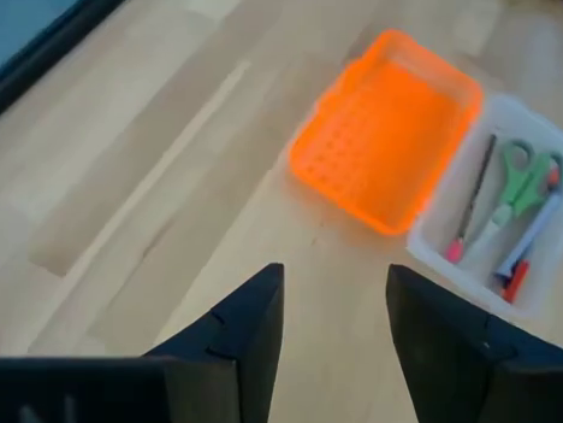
> Is the pen seen at (523, 241) less than 200 millimetres from the camera? True or false?
False
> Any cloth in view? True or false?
False
